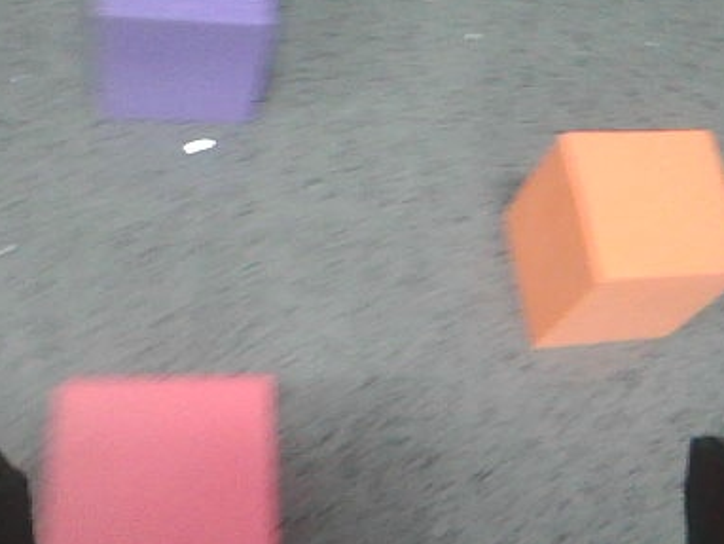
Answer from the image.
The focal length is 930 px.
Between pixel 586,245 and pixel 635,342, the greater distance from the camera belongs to pixel 635,342.
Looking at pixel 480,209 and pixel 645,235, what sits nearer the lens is pixel 645,235.
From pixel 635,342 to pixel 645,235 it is 2.6 inches.
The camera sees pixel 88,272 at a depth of 13.3 inches.
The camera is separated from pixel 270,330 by 13.5 inches.
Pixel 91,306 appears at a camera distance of 13.1 inches.
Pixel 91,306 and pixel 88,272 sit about 0.5 inches from each other.
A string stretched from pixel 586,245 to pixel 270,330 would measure 4.6 inches.
